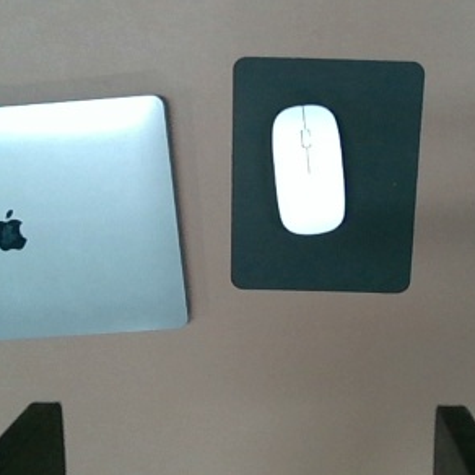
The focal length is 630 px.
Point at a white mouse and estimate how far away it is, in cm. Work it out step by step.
Location: (306, 139)
Edge pixels: (303, 106), (314, 234)
Size in pixels = sqrt((314 - 303)^2 + (234 - 106)^2) = 128 px
Physical size ≈ 10.9 cm
Depth = focal length * physical size / size in pixels = 630 * 10.9 / 128 = 53.6 cm
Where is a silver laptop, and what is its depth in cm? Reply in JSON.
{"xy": [17, 220], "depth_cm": 55.8}
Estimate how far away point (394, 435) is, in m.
0.616
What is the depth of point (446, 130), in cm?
55.5
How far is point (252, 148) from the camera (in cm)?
55.5
